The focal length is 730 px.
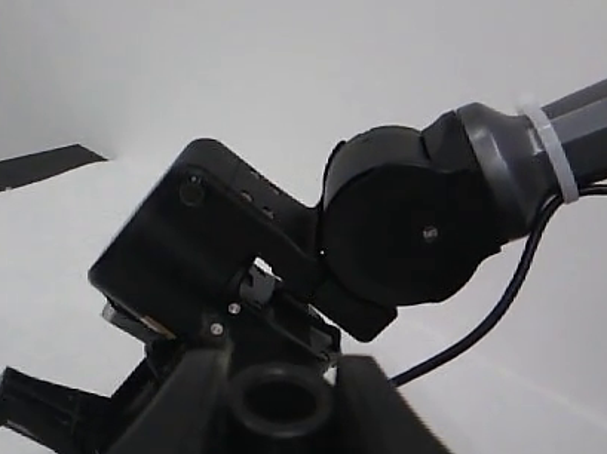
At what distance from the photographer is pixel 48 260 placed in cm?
61.4

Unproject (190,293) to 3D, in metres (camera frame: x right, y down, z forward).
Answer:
(-0.043, 0.025, 0.280)

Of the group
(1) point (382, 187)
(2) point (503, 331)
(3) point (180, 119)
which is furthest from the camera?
(3) point (180, 119)

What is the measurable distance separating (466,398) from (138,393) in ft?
1.237

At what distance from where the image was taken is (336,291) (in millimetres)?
296

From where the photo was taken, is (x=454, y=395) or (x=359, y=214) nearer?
(x=359, y=214)

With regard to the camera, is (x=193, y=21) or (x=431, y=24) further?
(x=193, y=21)

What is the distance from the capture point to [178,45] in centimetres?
76.1

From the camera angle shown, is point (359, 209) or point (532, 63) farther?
point (532, 63)

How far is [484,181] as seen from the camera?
0.919 ft

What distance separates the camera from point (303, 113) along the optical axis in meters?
0.718

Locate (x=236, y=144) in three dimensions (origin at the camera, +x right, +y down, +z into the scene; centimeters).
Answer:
(-7.0, -8.6, 76.3)

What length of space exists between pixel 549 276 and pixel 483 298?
0.065 meters

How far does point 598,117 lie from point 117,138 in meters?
0.638

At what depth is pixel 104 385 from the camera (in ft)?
1.648

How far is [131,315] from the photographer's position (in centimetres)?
28.6

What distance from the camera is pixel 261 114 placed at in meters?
0.739

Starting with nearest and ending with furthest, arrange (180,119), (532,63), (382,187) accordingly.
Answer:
(382,187) → (532,63) → (180,119)

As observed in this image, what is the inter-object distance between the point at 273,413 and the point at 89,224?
2.009 ft

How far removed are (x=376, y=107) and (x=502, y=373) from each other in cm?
27.3

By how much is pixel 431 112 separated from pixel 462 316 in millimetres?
198

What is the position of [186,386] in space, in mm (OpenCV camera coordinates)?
(-16, 22, 102)

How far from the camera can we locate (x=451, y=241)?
0.934 ft
